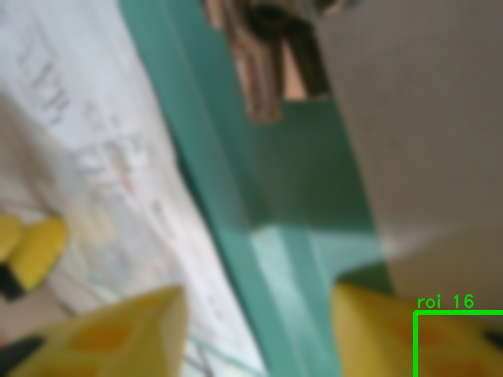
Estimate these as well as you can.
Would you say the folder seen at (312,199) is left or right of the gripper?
Right

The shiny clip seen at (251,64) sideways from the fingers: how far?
2 millimeters to the left

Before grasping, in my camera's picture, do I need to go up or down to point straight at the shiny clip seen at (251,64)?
Up

